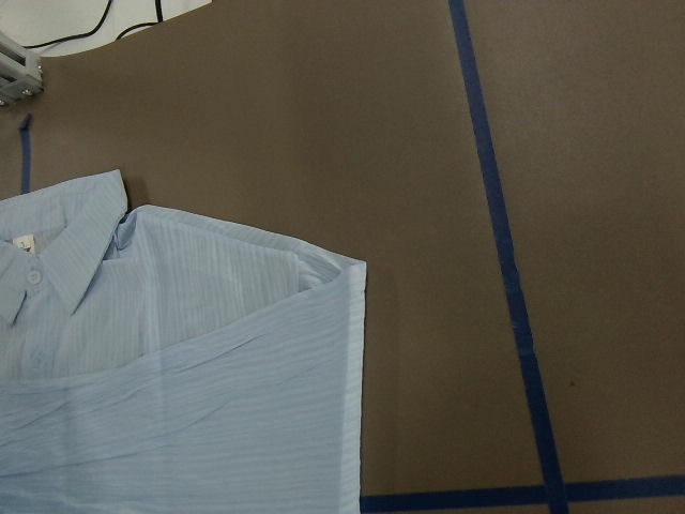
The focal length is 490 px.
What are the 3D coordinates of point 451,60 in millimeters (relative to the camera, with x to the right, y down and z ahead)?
(75, -136, 344)

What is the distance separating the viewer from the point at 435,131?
1.109ft

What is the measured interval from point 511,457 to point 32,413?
0.366 m

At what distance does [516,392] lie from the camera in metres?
0.291

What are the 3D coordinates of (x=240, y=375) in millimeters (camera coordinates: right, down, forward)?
(-73, 84, 347)

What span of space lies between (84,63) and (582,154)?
43.2 cm

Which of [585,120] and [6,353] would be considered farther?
[6,353]

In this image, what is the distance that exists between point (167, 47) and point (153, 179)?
120 mm

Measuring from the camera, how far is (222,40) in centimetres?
41.2

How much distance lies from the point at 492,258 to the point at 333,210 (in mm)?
114

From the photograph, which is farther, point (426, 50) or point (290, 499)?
point (426, 50)

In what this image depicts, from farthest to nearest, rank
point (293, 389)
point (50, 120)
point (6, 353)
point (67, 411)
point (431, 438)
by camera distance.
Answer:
point (50, 120) → point (6, 353) → point (67, 411) → point (293, 389) → point (431, 438)

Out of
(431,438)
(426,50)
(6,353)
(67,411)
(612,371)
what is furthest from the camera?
(6,353)

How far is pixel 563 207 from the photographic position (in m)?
0.303

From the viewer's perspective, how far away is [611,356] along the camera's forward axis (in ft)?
0.917

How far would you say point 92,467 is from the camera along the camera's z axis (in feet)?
1.215

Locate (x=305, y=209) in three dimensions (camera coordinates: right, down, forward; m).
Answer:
(-0.028, -0.033, 0.358)

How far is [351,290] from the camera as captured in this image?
326 mm

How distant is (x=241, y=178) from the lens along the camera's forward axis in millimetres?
380

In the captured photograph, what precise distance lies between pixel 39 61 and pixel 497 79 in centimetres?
42.2

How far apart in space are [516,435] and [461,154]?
178 mm

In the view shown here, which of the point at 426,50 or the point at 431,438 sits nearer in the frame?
the point at 431,438

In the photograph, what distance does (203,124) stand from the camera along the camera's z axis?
1.317 feet
